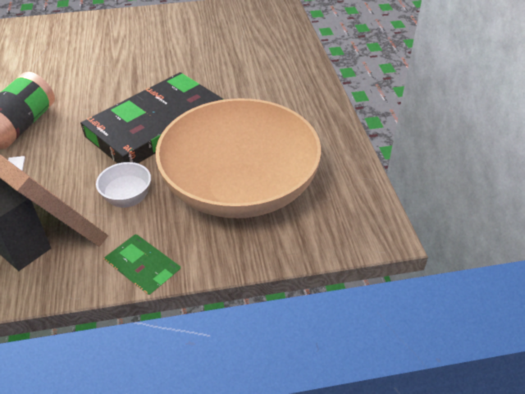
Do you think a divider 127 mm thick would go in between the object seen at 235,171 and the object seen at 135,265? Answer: No.
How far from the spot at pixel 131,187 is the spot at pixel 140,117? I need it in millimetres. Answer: Roughly 131 mm.
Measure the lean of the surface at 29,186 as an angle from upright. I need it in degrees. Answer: Roughly 0°.
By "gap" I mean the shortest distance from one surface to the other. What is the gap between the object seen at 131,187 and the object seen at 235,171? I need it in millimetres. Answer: Roughly 27 mm.
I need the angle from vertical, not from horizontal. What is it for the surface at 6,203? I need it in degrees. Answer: Roughly 90°.
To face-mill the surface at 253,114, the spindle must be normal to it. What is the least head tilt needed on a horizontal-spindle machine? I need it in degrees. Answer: Roughly 23°.
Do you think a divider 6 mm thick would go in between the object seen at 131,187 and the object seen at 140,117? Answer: Yes.
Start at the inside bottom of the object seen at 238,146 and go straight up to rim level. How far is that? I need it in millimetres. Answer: Roughly 68 mm.
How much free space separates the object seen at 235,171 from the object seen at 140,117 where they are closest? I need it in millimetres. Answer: Roughly 41 mm.
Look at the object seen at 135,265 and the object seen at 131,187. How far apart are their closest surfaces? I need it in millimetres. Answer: Roughly 48 mm.
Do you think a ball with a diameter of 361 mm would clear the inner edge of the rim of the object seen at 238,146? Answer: No.
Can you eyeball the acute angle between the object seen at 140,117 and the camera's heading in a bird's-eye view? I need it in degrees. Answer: Roughly 46°.
